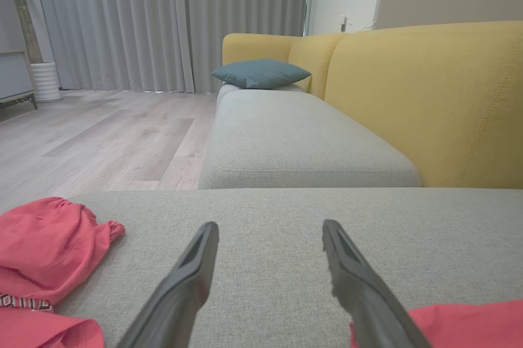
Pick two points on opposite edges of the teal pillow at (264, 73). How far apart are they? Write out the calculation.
Real size ≈ 65.6 cm
Opposite edges: (211, 73), (310, 73)
Size in the image = 310 - 211 = 99 px
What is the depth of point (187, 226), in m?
0.34
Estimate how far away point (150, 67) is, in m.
3.28
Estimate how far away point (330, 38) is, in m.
1.57
